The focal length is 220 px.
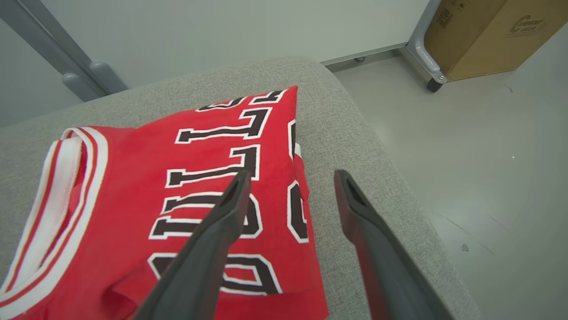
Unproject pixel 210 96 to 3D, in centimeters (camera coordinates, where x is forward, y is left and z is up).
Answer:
(24.0, 8.1, 6.8)

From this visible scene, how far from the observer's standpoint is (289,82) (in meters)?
0.264

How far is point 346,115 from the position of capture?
0.256 metres

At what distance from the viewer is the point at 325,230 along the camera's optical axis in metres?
0.189

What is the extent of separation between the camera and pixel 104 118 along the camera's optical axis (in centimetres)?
22.0

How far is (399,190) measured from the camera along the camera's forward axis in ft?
0.718

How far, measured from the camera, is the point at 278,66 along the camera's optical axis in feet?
0.898

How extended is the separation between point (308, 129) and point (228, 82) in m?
0.108

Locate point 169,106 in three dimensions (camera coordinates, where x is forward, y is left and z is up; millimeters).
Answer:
(230, 121, 55)

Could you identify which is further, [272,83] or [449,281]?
[272,83]

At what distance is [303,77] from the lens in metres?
0.273

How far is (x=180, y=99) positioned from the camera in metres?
0.235

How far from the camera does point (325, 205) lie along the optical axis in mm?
199

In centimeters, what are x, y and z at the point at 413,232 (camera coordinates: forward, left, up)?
(20.1, -12.0, -6.9)

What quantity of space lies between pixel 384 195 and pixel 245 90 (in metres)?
0.185

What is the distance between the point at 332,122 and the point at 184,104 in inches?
6.38

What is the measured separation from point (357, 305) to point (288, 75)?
24.4 cm

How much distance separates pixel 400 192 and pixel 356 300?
10.9cm

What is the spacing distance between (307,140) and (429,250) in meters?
0.151
